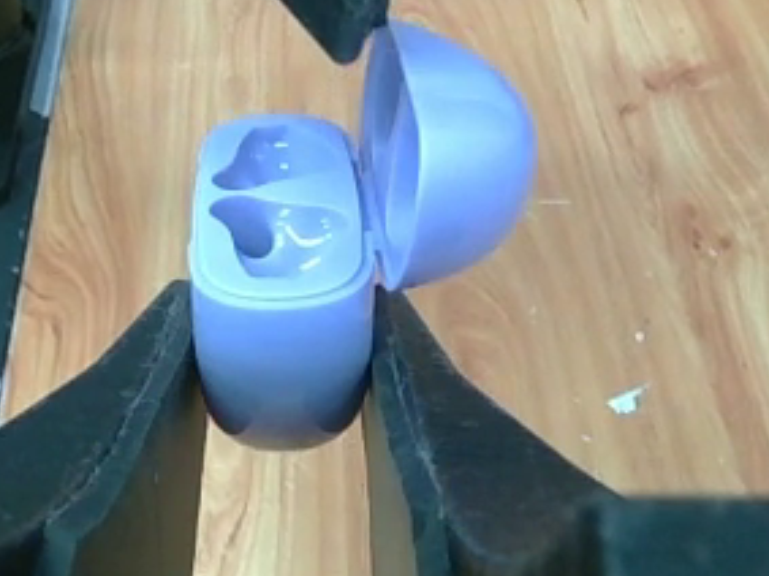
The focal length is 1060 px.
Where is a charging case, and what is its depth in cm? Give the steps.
Pixel: (308, 218)
Edges: (199, 374), (470, 51)
Size in pixels = √((470 - 199)² + (374 - 51)²) = 422 px
Actual size ≈ 4.6 cm
Depth = focal length × actual size / size in pixels = 1060 × 4.6 / 422 = 11.6 cm
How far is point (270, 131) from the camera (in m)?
0.129
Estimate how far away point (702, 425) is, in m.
0.366
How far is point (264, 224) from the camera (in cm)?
11.9
